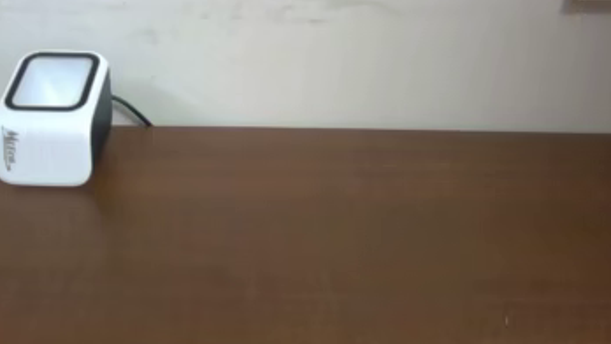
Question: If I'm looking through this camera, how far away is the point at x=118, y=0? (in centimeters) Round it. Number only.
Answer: 56

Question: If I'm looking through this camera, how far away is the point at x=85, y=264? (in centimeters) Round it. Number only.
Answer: 39

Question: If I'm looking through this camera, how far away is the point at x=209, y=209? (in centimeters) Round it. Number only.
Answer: 47

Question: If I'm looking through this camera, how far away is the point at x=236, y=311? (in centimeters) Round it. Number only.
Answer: 36

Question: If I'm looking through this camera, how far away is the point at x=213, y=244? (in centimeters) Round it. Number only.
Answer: 42

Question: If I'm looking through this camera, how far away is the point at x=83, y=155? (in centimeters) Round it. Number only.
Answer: 47

